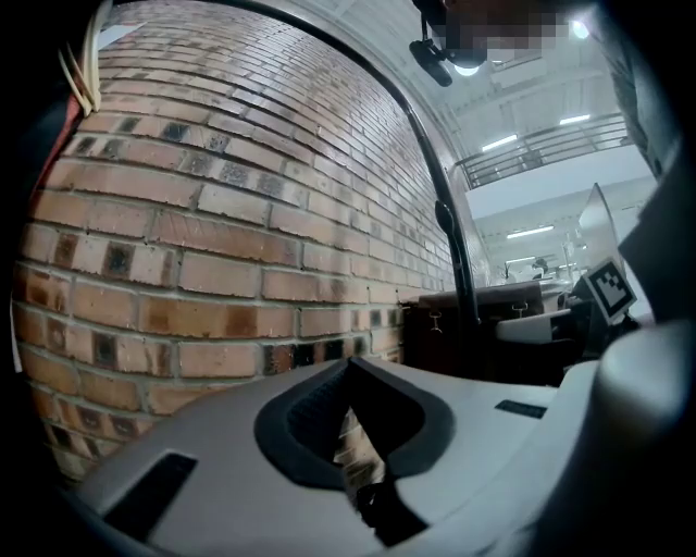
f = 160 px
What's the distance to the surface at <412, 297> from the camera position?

549mm

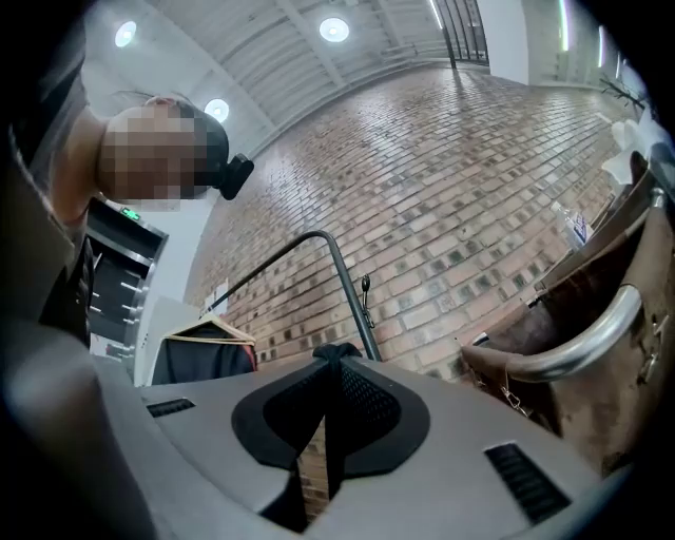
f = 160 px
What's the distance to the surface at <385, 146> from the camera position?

897mm

